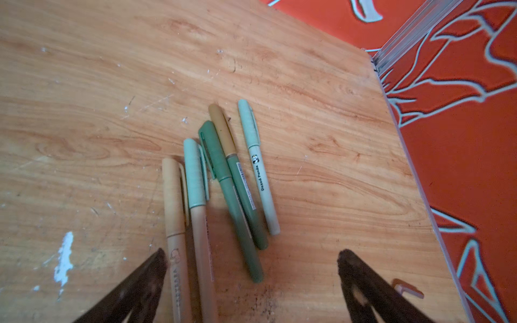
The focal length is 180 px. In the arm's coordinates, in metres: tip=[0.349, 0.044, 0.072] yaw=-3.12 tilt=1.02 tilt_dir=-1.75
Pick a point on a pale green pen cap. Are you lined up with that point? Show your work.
Pale green pen cap: pixel (194, 157)
Going straight down, the gripper lands at: (228, 262)
Error right in the picture ~ -0.037 m
Error up in the picture ~ 0.077 m
Picture right, in the arm's axes = (cos(yaw), sin(yaw)) = (cos(-3.12), sin(-3.12)) = (-1.000, -0.022)
Picture up, in the arm's axes = (-sin(yaw), cos(yaw)) = (0.022, -1.000)
Move = error right * picture right + error up * picture up = -0.037 * (-1.000, -0.022) + 0.077 * (0.022, -1.000) = (0.039, -0.076) m
Target = tip + move = (0.349, 0.044) + (0.039, -0.076) = (0.388, -0.032) m
Distance to move = sqrt(0.039**2 + (-0.076)**2) = 0.085 m
Lined up (within 0.02 m)? 0.085 >= 0.02, so no
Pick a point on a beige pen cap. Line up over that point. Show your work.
Beige pen cap: pixel (218, 117)
Going straight down, the gripper lands at: (228, 262)
Error right in the picture ~ -0.020 m
Error up in the picture ~ 0.123 m
Picture right, in the arm's axes = (cos(yaw), sin(yaw)) = (cos(-3.12), sin(-3.12)) = (-1.000, -0.022)
Picture up, in the arm's axes = (-sin(yaw), cos(yaw)) = (0.022, -1.000)
Move = error right * picture right + error up * picture up = -0.020 * (-1.000, -0.022) + 0.123 * (0.022, -1.000) = (0.023, -0.123) m
Target = tip + move = (0.349, 0.044) + (0.023, -0.123) = (0.372, -0.079) m
Distance to move = sqrt(0.023**2 + (-0.123)**2) = 0.125 m
Lined up before moving (within 0.02 m)? 0.125 >= 0.02, so no
